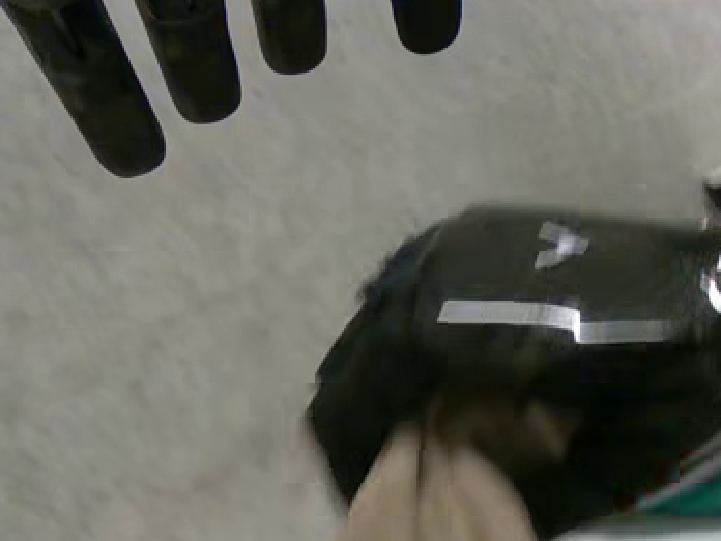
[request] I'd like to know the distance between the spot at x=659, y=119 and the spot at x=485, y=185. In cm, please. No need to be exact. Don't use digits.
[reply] Sixty-two centimetres.
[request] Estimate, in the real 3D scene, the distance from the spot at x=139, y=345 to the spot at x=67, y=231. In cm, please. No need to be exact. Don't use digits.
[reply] Eleven centimetres.
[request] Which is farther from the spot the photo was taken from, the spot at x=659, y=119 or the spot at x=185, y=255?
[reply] The spot at x=659, y=119.
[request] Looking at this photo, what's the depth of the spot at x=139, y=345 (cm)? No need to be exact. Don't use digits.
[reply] Seventy-two centimetres.
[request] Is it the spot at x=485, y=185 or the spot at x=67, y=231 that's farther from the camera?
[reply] The spot at x=485, y=185.
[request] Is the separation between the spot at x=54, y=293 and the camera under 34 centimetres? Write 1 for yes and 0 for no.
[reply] 0
